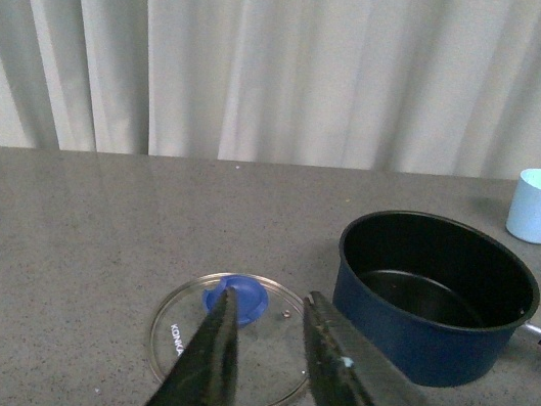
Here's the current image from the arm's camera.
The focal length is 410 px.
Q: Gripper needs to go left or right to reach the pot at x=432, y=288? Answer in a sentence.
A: For alignment with the pot at x=432, y=288, the direction of travel is right.
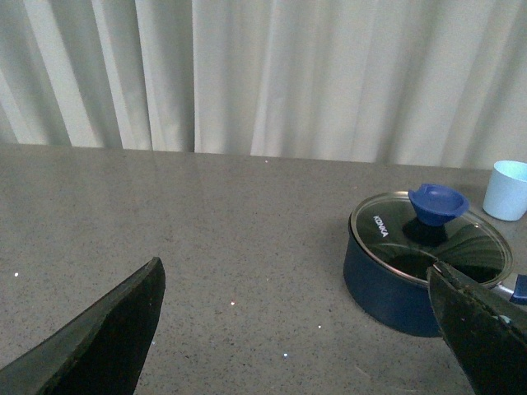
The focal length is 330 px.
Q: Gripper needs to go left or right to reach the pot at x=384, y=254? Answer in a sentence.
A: For alignment with the pot at x=384, y=254, the direction of travel is right.
